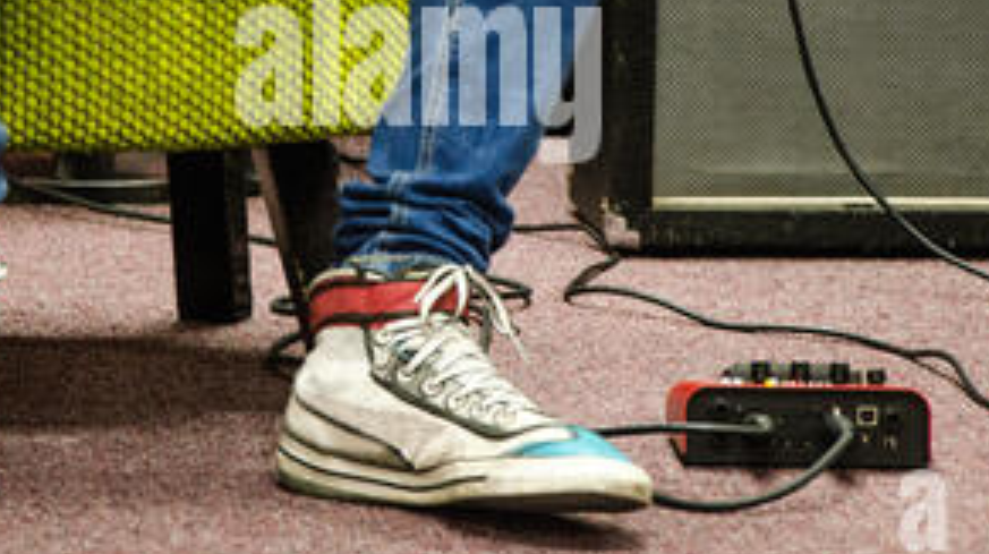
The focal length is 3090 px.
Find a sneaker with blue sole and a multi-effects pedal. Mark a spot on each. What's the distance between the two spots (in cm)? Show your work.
Sneaker with blue sole: pixel (433, 406), depth ≈ 194.3 cm
Multi-effects pedal: pixel (800, 416), depth ≈ 203.2 cm
Gap in the image plane ≈ 24.2 cm
Depth gap = 203.2 - 194.3 = 8.9 cm
Straight-line distance = √(gap in the image plane² + depth gap²) = √(24.2² + 8.9²) = 25.8 cm
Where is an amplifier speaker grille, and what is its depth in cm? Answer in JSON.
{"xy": [878, 35], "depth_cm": 274.1}
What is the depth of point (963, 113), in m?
2.75
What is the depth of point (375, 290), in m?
1.99
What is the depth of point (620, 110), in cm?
273.0
